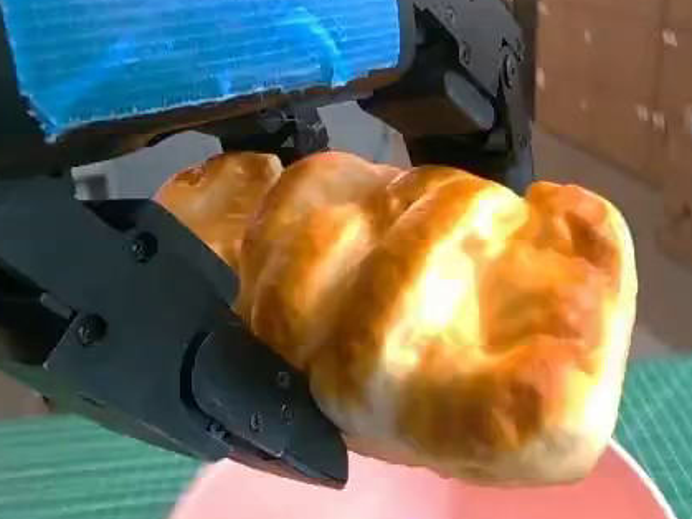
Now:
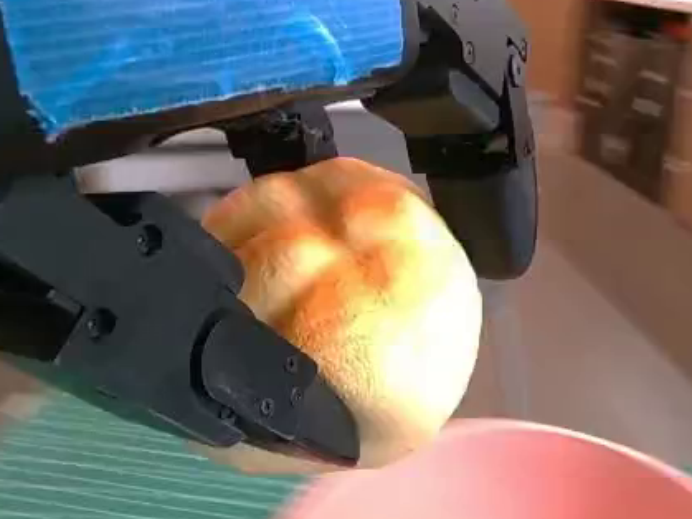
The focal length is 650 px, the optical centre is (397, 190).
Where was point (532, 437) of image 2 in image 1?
hidden
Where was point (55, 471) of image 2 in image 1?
out of view
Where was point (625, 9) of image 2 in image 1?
out of view
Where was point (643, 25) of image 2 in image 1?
out of view
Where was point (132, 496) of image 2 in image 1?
out of view
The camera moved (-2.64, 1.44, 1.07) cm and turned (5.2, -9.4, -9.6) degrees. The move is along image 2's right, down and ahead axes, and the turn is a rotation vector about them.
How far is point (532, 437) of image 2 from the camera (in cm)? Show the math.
Match in image 1: hidden, so can't triangulate
Depth ≈ 29.3 cm
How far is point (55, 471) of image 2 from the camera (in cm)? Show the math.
Match in image 1: out of view, so can't triangulate
Depth ≈ 38.2 cm
